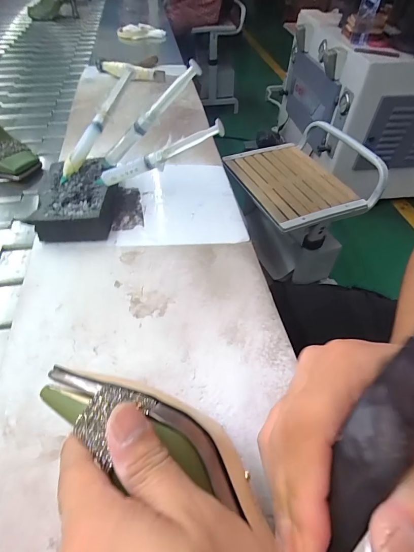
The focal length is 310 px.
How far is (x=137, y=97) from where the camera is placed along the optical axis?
2.018ft

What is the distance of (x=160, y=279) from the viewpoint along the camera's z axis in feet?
1.070

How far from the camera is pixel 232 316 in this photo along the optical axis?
0.299 metres

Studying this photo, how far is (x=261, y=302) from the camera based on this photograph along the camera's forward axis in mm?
311

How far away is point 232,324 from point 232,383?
0.056m

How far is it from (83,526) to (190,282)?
22.5 centimetres

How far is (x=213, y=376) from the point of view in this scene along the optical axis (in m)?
0.262

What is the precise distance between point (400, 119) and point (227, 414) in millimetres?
1435

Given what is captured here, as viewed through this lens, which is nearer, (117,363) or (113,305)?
(117,363)

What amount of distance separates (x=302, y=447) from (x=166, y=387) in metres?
0.145

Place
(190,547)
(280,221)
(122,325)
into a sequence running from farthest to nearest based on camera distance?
(280,221) → (122,325) → (190,547)

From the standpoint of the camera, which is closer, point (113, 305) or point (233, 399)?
point (233, 399)

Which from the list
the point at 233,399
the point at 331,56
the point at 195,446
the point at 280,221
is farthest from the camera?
the point at 331,56

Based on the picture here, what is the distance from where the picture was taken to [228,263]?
343 millimetres

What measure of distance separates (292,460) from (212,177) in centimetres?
38.8

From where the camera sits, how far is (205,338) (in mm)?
283

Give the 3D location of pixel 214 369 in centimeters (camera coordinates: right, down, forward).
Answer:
(0.7, 8.0, 26.6)

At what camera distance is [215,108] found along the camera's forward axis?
7.735 feet

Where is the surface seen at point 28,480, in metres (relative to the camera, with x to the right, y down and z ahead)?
(-0.121, 0.138, 0.211)

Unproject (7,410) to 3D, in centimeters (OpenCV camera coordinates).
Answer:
(-15.4, 10.4, 24.0)

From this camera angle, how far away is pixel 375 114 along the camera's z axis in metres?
1.190

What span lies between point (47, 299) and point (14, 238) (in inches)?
7.36

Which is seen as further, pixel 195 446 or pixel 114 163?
pixel 114 163
